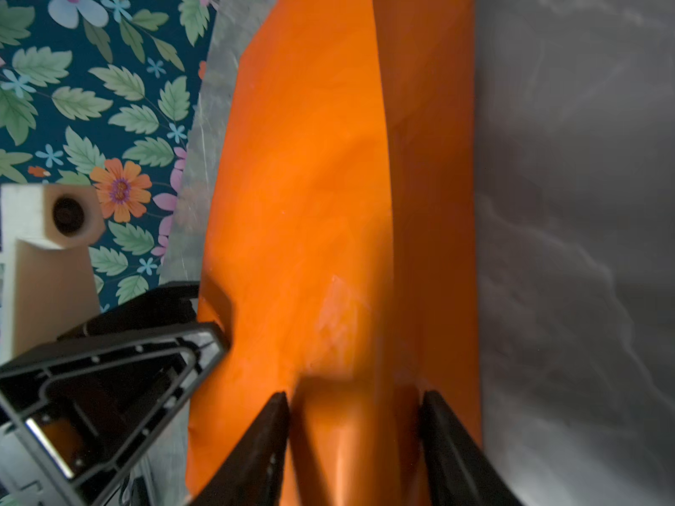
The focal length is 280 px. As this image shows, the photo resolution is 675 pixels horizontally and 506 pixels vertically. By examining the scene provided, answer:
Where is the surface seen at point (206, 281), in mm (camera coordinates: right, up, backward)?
(-72, -14, -161)

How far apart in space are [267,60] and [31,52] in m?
0.526

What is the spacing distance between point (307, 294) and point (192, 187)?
0.437 m

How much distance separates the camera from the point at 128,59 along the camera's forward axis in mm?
488

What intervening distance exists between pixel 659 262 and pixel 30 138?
27.28 inches

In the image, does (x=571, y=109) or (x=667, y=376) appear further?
(x=571, y=109)

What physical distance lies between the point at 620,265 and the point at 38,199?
0.254 metres

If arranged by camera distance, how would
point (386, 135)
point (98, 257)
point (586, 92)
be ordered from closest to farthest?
1. point (386, 135)
2. point (586, 92)
3. point (98, 257)

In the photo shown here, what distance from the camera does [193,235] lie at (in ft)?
1.395

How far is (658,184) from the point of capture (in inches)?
3.61

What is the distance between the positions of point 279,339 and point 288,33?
12.5 centimetres

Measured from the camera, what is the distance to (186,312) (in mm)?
203

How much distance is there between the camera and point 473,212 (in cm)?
12.9

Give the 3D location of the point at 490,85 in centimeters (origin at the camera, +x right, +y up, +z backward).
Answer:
(7.8, 8.0, -13.7)

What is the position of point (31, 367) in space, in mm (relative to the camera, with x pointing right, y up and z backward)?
(-117, -41, -116)

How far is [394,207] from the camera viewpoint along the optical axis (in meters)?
0.080

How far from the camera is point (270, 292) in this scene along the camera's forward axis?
0.115m

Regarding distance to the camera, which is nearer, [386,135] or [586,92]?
[386,135]

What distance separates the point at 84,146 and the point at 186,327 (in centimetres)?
53.6

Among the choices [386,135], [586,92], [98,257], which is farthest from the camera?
[98,257]

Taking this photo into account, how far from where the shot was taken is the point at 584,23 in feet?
0.365

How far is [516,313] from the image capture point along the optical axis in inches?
4.70

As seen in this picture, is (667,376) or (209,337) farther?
(209,337)
